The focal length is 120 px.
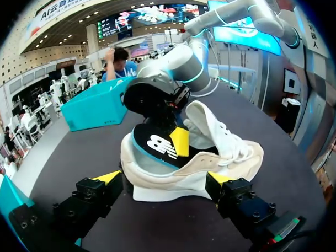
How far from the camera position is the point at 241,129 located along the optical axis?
0.33m

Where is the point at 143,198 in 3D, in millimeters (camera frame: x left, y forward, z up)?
(43, 177, -130)

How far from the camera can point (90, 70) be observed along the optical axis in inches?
213.82

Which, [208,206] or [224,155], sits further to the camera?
[208,206]

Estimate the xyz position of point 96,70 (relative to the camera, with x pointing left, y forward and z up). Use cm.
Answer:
(438.5, 569.0, 347.5)

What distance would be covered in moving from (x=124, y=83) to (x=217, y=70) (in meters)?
1.50

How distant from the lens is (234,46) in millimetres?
2753

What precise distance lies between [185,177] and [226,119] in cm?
32.8

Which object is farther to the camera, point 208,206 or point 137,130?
point 208,206

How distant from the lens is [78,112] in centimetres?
38.9

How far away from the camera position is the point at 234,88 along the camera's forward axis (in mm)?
3049

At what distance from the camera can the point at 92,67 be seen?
5.51 m

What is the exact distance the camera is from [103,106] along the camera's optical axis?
389mm

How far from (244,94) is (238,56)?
1.53 metres

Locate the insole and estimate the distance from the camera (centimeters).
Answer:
(158,145), 14.4 centimeters

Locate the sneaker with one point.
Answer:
[232, 160]

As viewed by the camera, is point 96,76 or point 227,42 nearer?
point 227,42

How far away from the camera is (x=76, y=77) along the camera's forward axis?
4.21 metres

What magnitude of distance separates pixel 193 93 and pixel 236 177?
543mm
